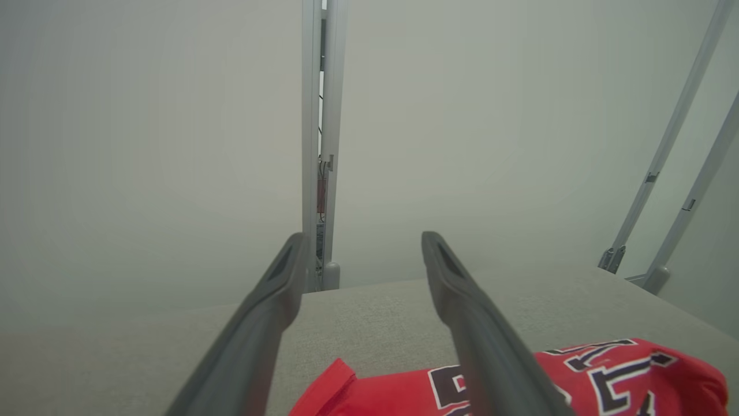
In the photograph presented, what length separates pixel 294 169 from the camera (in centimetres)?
56.5

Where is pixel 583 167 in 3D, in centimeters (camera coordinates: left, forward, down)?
(-62.7, 81.9, -15.1)

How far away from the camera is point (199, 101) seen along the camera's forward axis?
1.523 ft

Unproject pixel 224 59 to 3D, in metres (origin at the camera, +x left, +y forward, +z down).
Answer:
(0.237, 0.453, -0.259)

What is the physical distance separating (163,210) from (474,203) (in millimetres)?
692

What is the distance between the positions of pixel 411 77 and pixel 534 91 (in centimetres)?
32.0

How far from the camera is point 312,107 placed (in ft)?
1.749

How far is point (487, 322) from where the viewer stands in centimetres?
6.7

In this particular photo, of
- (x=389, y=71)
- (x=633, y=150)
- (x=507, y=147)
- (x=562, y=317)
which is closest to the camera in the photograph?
(x=562, y=317)

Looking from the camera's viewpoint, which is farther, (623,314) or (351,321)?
(623,314)

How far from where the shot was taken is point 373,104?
56.5cm

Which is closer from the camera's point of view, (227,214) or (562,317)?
(562,317)

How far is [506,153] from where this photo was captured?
71.3cm

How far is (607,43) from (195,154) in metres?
0.959

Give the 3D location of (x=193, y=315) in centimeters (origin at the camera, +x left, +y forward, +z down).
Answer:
(21.2, 33.4, 11.5)

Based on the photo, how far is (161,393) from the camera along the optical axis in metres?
0.232

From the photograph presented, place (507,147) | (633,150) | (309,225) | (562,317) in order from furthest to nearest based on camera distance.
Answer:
(633,150) > (507,147) > (309,225) > (562,317)

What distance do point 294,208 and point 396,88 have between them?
321 millimetres

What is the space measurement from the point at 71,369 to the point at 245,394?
1.079ft

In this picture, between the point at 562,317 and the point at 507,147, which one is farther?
the point at 507,147

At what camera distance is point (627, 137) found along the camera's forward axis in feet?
2.717

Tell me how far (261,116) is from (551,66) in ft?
2.151

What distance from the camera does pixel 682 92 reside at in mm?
815
